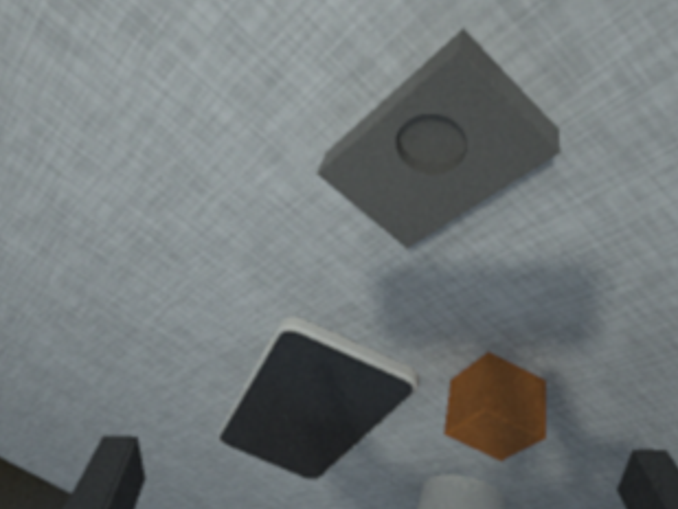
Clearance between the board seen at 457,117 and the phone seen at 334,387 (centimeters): 8.1
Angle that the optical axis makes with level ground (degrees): 43
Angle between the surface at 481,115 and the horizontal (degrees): 0
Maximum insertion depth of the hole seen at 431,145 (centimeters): 0.6
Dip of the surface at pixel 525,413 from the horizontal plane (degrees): 89
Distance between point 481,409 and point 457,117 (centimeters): 12.8
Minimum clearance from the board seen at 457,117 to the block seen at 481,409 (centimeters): 7.7
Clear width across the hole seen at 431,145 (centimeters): 2.2
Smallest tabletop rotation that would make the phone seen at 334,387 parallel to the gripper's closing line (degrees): 70
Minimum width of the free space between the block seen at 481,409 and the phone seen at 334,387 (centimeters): 1.5
